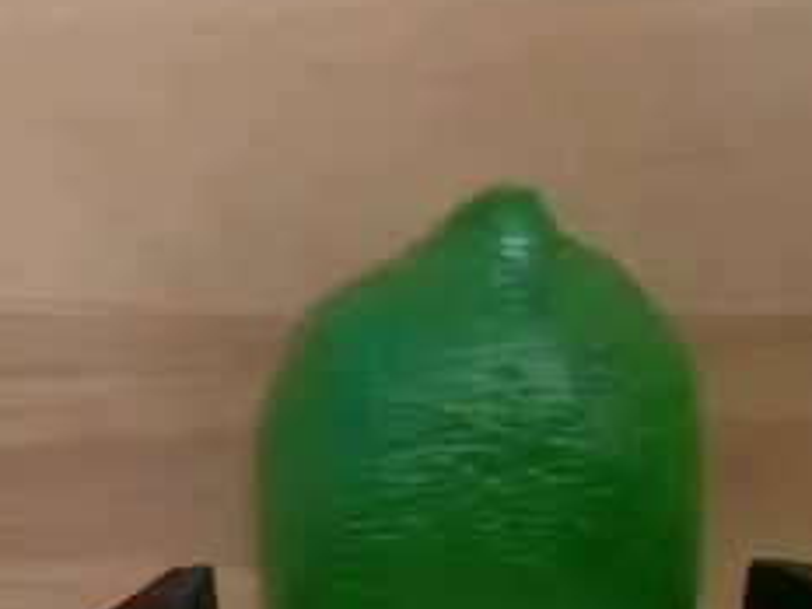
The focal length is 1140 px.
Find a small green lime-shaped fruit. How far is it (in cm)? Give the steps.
Pixel: (484, 547)
Edges: (260, 502), (701, 502)
Size in pixels = 701 - 260 = 441 px
Real size: about 4.7 cm
Distance from the camera = focal length * real size / size in pixels = 1140 * 4.7 / 441 = 12.1 cm
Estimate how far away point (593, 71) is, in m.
0.131
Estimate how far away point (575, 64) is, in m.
0.131
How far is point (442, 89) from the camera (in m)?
0.133
